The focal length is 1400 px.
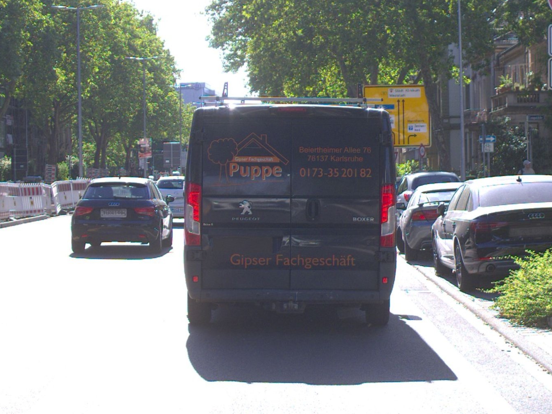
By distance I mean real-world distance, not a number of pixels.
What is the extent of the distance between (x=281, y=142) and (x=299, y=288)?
133cm

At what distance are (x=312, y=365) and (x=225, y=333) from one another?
2.37 meters

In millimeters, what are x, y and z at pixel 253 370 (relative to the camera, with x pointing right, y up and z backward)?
(-172, -1273, -11017)

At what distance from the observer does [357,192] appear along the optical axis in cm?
1282

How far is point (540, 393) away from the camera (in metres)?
9.69

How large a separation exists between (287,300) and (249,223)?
784 millimetres

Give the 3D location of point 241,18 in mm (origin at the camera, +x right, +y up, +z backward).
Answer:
(-1797, 9708, -72659)

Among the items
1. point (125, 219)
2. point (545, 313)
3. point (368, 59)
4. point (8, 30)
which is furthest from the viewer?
point (8, 30)

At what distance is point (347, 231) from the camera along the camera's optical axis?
12882mm

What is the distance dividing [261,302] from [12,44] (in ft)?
208

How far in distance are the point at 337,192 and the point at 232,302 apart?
139cm

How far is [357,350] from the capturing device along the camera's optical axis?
12.3 meters

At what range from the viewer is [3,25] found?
68.4m

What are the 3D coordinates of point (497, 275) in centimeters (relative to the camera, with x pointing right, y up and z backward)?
(282, -87, -1784)

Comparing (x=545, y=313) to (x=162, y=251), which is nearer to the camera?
(x=545, y=313)

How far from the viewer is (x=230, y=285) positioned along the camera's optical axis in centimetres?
1286

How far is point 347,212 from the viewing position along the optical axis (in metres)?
12.8

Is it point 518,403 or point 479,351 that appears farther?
point 479,351

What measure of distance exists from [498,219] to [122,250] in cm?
1142

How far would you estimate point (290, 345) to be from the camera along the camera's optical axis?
12.6 metres

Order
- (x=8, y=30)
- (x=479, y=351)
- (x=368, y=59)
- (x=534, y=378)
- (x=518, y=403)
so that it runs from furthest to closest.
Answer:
1. (x=8, y=30)
2. (x=368, y=59)
3. (x=479, y=351)
4. (x=534, y=378)
5. (x=518, y=403)

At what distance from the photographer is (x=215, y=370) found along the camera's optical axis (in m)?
11.0

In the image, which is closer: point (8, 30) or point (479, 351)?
point (479, 351)
